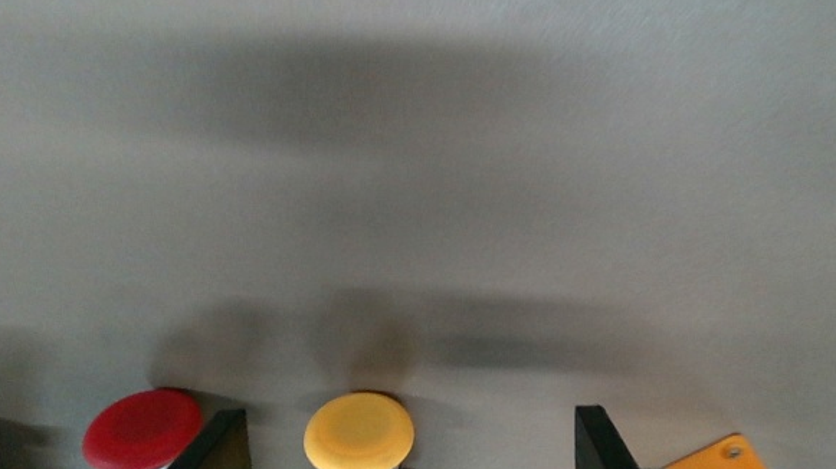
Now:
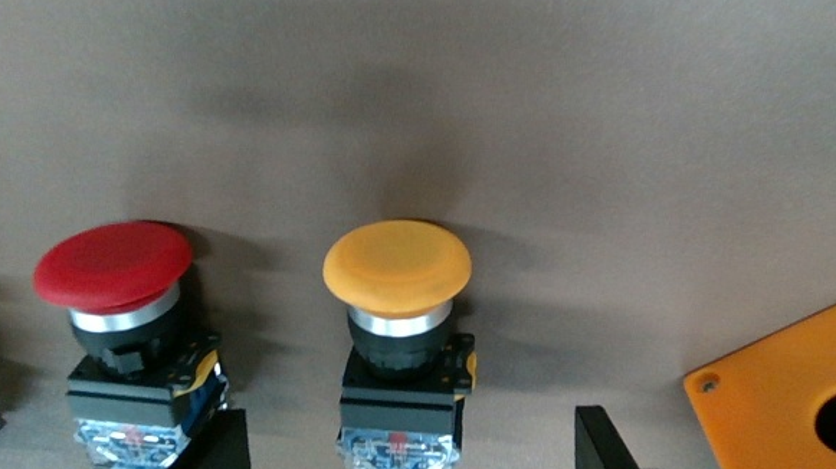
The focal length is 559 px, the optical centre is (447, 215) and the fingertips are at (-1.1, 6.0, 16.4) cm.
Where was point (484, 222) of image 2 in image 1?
[426, 393]
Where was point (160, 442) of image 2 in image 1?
out of view
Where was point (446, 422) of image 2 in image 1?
out of view
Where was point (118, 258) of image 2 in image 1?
[147, 428]
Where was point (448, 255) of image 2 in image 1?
[396, 430]
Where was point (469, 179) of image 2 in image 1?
[414, 364]
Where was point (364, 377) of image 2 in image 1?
out of view
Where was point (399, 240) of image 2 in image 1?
[360, 415]
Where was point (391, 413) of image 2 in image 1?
out of view
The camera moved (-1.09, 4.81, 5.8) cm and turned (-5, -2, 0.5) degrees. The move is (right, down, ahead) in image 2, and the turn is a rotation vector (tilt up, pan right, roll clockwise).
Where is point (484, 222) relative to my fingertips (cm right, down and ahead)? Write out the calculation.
Same point in image 1: (426, 393)
Lens distortion: small
With the camera's turn undone = (426, 393) rotated by (5, 2, -0.5) degrees = (447, 341)
Parallax in y = 341 - 222 = 119 px
Pixels from centre = 341 - 215 = 126 px
Depth = (focal length * move down - pixels from centre * move ahead) / parallax = (559 * 4.81 - 126 * 5.8) / 119 = (2688.79 - 730.8) / 119 = 1957.99 / 119 = 16.5 cm
Right of the camera = (x - centre x) * depth / focal length = (484 - 447) * 16.5 / 559 = 1.1 cm
Down from the camera = (y - centre y) * depth / focal length = (222 - 215) * 16.5 / 559 = 0.2 cm
Offset = (right, down, depth) - fingertips = (1.1, 0.2, 16.5) - (-1.1, 6.0, 16.4) = (2.2, -5.8, 0.1) cm
If I closed now, would that point be between the fingertips? no
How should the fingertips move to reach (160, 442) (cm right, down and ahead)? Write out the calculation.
Same point in image 1: out of view, so can't triangulate
Estimated depth ~ 16.9 cm
Right of the camera ~ -8.8 cm
Down from the camera ~ 7.0 cm
Offset = (right, down, depth) - fingertips = (-8.8, 7.0, 16.9) - (-1.1, 6.0, 16.4) = (-7.7, 1.0, 0.5) cm
If I closed now, would that point be between the fingertips? no
